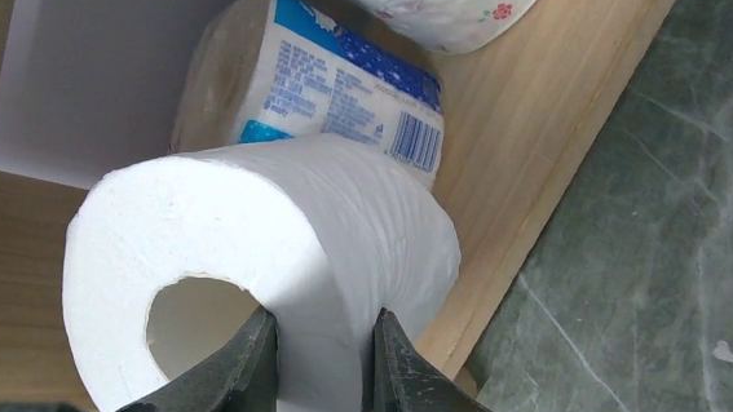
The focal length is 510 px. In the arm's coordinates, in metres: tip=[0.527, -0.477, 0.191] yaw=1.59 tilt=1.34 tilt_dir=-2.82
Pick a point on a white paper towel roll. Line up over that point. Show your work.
White paper towel roll: at (314, 224)
Where the gripper would land: (626, 366)
Offset right in the image: about 0.021 m, ignoring height (the point only appears left of the landing spot because of the viewpoint)
Offset up in the image: about 0.018 m
Image right, in the arm's axes = (cos(yaw), sin(yaw)) = (cos(1.59), sin(1.59)) = (-0.019, 1.000)
Image up, in the arm's axes = (-sin(yaw), cos(yaw)) = (-1.000, -0.019)
Move = offset right * image right + offset up * image up = 0.021 * (-0.019, 1.000) + 0.018 * (-1.000, -0.019) = (-0.018, 0.021) m
Target = tip + move = (0.527, -0.477) + (-0.018, 0.021) = (0.509, -0.456) m
Length of the move = sqrt((-0.018)^2 + 0.021^2) = 0.028 m
Already lined up (within 0.02 m)? 0.028 >= 0.02, so no
